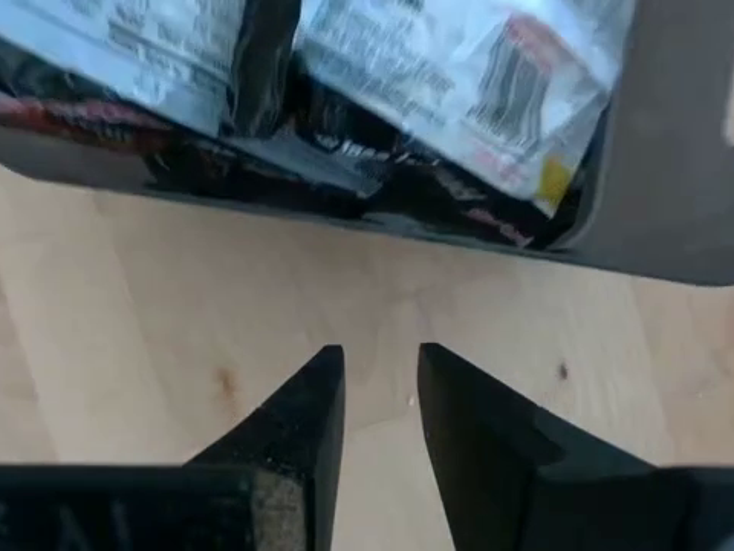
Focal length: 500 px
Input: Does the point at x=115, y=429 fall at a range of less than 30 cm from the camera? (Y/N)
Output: Y
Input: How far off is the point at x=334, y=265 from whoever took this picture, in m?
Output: 0.188 m
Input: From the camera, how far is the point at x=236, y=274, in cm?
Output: 18.5 cm
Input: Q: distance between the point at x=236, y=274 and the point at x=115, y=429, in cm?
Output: 7.7 cm
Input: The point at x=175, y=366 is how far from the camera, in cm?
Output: 18.5 cm
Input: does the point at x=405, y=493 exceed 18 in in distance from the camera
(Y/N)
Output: N
